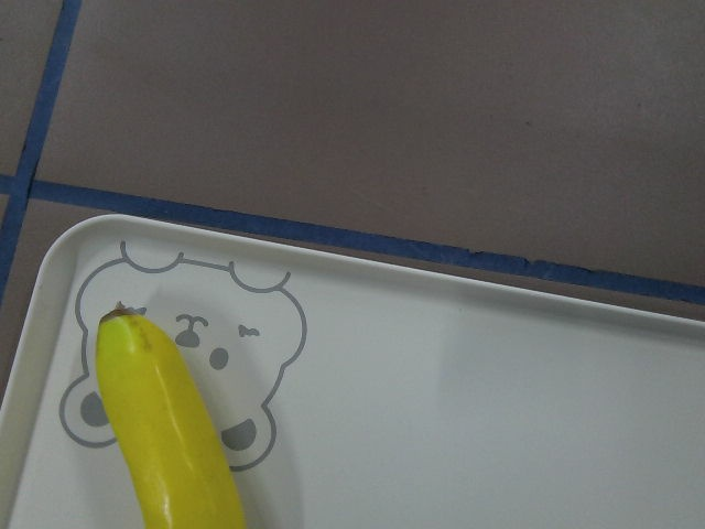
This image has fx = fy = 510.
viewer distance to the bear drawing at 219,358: 25 centimeters
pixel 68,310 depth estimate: 25 centimeters
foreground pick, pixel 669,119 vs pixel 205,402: pixel 205,402
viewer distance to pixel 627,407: 26 centimeters
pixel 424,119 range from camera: 28 centimeters
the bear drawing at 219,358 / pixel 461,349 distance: 12 centimeters
